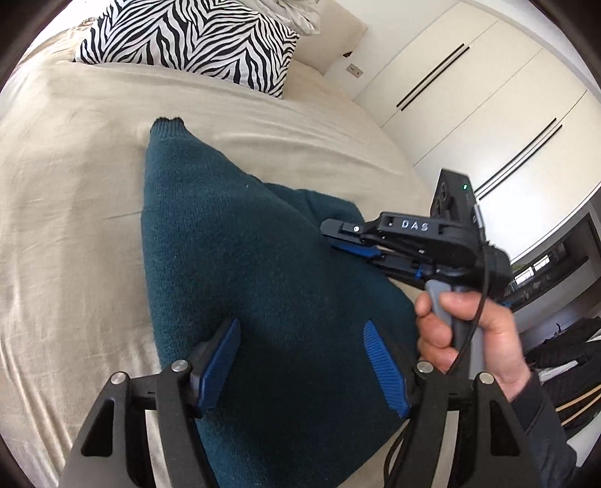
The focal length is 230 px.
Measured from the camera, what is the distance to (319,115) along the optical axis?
53.7 centimetres

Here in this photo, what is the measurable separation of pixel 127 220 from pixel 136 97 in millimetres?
241

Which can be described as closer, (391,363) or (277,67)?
(391,363)

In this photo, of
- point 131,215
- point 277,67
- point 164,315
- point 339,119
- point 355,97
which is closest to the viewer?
point 164,315

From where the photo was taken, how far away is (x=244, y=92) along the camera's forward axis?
39.0 centimetres

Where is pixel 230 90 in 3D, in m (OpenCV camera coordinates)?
(-0.143, -0.349, 0.364)

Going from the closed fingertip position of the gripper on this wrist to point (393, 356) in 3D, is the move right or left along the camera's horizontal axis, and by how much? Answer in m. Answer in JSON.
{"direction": "right", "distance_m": 0.038}

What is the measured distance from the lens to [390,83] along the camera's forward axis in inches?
58.66

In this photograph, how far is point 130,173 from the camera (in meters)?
0.155

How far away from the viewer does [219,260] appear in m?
0.127

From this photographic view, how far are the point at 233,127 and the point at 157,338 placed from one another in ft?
0.974

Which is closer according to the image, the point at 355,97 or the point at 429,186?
the point at 429,186

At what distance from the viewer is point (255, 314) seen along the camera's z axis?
128mm

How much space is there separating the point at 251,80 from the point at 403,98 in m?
1.703

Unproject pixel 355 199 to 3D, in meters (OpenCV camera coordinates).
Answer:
(0.091, -0.099, 0.361)

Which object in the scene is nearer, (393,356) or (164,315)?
(393,356)

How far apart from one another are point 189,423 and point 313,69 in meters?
1.872

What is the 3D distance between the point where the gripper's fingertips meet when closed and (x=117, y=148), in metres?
0.234

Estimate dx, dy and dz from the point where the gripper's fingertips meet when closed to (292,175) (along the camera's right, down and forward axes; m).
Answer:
(-0.010, -0.146, 0.162)

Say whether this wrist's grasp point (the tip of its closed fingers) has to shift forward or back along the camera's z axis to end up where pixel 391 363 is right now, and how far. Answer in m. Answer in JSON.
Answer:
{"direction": "back", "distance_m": 0.052}

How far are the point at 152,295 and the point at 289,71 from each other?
3.558 feet

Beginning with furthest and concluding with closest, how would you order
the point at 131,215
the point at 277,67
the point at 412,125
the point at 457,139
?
the point at 412,125
the point at 457,139
the point at 277,67
the point at 131,215

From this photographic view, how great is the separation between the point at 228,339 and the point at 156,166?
0.145m

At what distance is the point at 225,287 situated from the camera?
124 mm

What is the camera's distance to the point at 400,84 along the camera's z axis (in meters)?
1.417

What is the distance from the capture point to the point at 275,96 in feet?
1.583

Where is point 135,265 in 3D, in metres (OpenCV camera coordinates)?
(-0.113, 0.004, 0.129)
